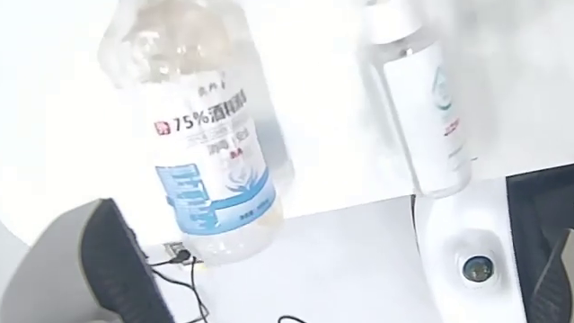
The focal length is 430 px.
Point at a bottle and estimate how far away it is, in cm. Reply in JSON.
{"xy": [164, 49], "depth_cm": 21.8}
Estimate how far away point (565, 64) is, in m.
0.248
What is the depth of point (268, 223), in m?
0.268
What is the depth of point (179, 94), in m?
0.212
